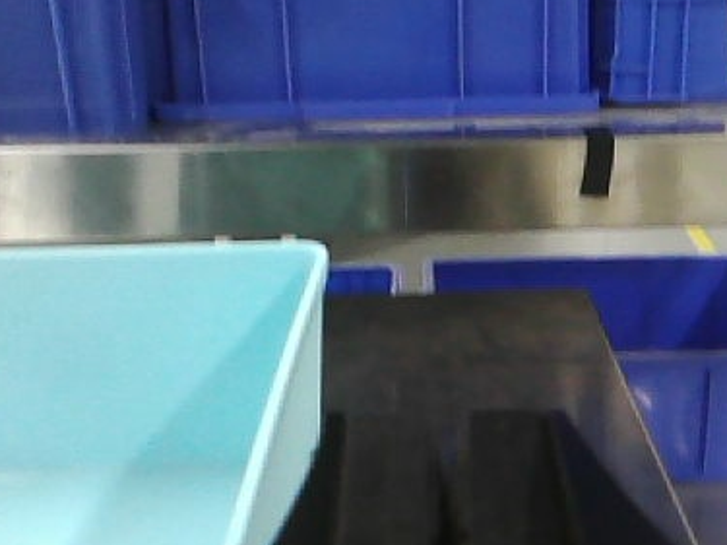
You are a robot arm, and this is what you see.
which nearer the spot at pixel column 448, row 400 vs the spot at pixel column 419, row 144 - the spot at pixel column 448, row 400
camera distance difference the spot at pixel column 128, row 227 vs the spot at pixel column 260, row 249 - 8 in
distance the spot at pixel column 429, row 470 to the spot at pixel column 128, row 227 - 21 in
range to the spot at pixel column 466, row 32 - 29 in
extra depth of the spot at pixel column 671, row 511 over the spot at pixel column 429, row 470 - 11 in
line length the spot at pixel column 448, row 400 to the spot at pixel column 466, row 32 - 14 in
